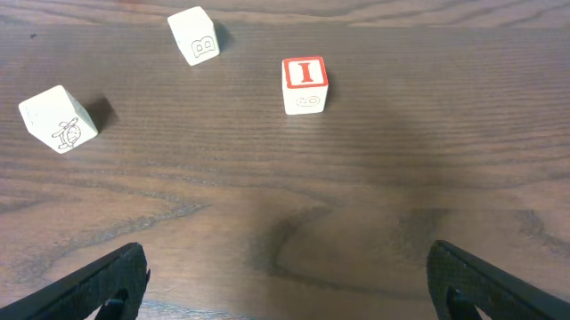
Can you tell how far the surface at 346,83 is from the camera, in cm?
24.1 centimeters
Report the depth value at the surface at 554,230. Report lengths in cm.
18.2 centimeters
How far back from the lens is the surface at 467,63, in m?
0.250 meters
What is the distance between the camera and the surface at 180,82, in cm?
24.3 centimeters
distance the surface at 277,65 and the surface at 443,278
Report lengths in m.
0.210 meters
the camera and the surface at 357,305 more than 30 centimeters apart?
Nope
